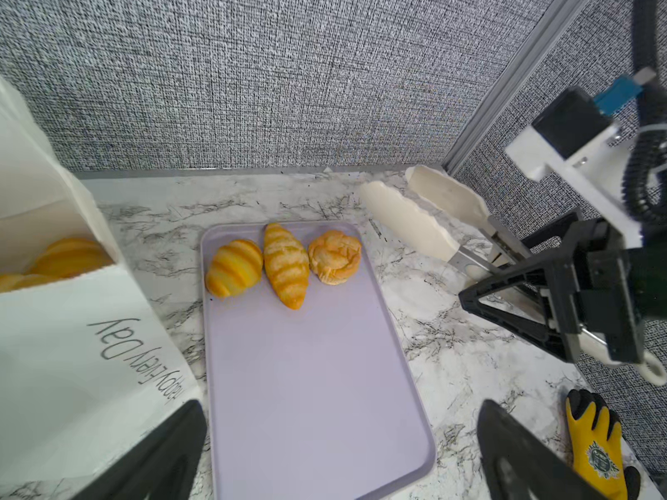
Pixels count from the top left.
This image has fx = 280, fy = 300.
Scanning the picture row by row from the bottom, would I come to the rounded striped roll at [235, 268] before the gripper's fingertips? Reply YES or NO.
NO.

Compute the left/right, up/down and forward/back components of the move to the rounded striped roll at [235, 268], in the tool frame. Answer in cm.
It's 13.3cm to the left, 9.3cm down and 26.7cm forward.

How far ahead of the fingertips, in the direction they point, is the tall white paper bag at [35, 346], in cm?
I'd say 3.5cm.

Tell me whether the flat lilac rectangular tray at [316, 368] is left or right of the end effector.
From what I can see, left.

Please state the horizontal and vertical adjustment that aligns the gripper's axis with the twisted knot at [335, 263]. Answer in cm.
To center the twisted knot at [335, 263] on the tool axis, the gripper moves 0.1cm to the right and 11.2cm down.

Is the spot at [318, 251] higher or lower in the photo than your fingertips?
In the photo, the spot at [318, 251] appears higher than the fingertips.

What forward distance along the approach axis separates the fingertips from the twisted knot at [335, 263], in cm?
Around 31.4cm forward.

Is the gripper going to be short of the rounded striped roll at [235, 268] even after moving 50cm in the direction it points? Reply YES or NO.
NO

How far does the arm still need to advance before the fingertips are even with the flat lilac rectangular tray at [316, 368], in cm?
Around 21.6cm to go.

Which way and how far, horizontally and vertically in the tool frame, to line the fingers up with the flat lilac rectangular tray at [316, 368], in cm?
You'd move 2.6cm to the left and 21.1cm down.

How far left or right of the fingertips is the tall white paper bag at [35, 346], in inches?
Close to 5.3in to the left.

